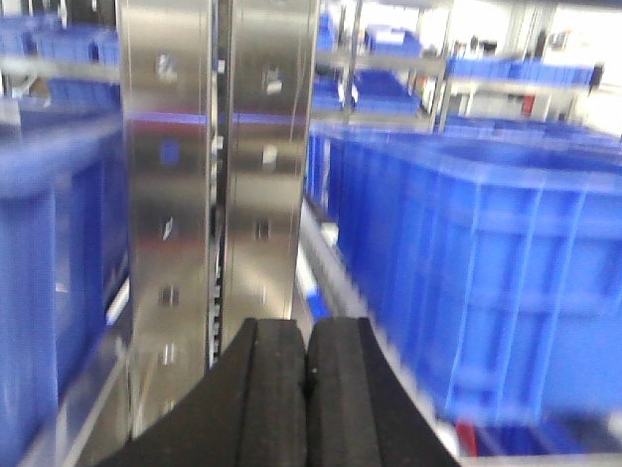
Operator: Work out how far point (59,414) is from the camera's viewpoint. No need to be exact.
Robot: 11 in
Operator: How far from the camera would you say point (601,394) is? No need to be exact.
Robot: 13 in
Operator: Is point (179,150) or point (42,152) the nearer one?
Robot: point (42,152)
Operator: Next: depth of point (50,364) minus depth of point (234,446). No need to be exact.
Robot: 7 in
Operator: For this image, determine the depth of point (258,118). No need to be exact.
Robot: 11 in
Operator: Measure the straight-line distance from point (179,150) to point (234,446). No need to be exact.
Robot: 9 in
